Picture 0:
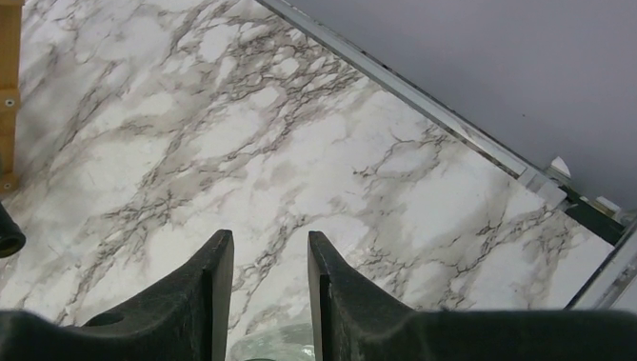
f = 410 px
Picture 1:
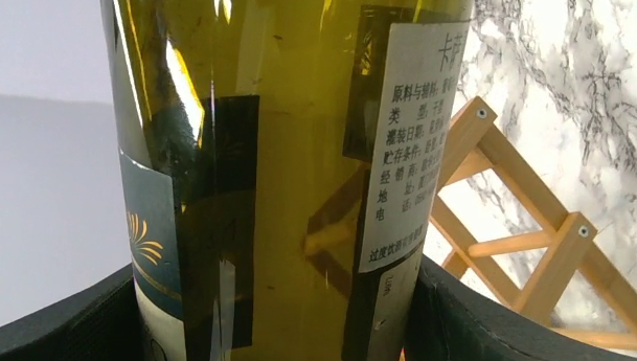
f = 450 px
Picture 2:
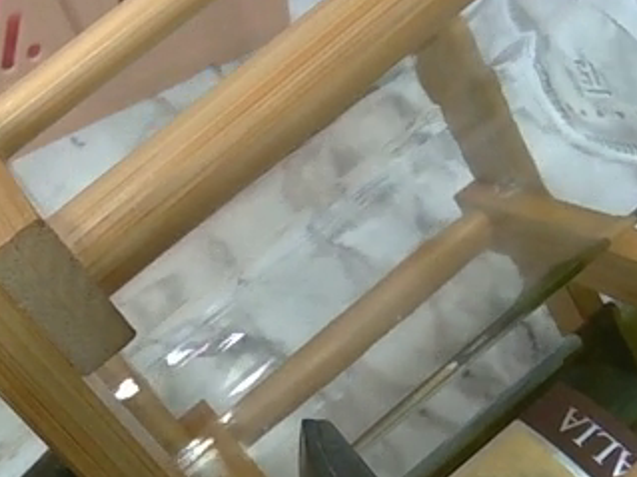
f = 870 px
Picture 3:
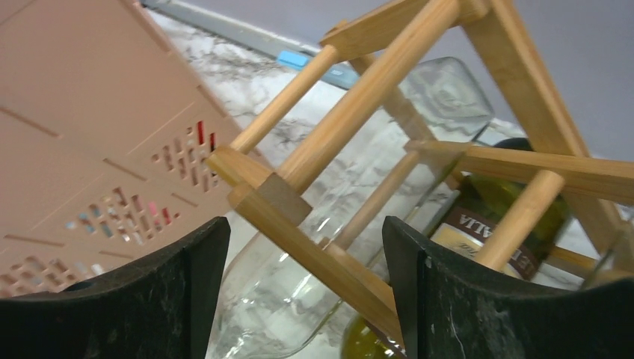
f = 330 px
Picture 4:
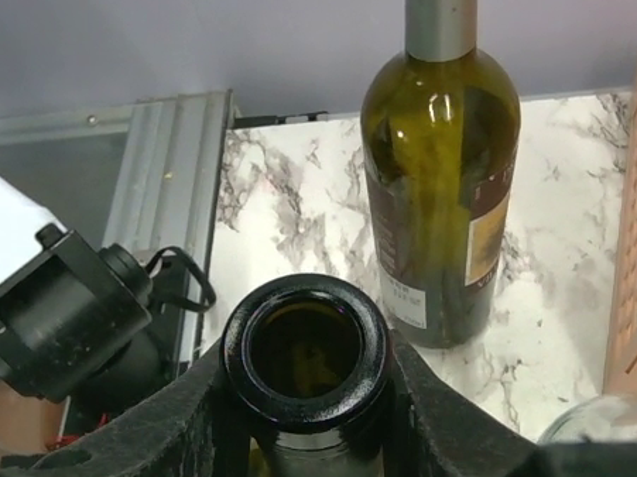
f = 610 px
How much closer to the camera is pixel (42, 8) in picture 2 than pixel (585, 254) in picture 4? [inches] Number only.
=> 5.0
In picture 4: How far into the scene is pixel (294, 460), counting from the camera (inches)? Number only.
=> 4.5
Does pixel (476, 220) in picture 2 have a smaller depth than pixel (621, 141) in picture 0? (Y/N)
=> Y
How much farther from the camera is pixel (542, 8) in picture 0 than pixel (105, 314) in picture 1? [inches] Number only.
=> 7.8
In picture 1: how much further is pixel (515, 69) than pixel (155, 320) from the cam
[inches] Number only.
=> 15.6
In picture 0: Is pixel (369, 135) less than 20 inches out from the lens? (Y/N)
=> Y
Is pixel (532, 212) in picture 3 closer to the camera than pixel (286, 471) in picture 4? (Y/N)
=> N
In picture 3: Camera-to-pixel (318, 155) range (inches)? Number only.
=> 4.4
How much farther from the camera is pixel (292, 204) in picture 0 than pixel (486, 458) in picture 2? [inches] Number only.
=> 7.1
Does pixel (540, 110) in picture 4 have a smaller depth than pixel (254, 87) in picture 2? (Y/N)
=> N
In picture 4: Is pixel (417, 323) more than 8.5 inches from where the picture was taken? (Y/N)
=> Y
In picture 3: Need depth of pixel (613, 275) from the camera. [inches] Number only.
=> 6.6
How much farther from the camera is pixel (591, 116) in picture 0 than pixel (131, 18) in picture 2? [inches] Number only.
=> 5.3
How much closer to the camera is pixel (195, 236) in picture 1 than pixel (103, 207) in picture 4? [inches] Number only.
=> 17.8
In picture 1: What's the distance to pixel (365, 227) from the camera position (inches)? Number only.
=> 3.3
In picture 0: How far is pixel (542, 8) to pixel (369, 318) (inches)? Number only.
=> 11.8
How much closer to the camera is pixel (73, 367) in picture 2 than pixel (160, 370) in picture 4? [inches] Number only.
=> 12.2
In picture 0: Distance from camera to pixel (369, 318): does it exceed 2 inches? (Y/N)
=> Y
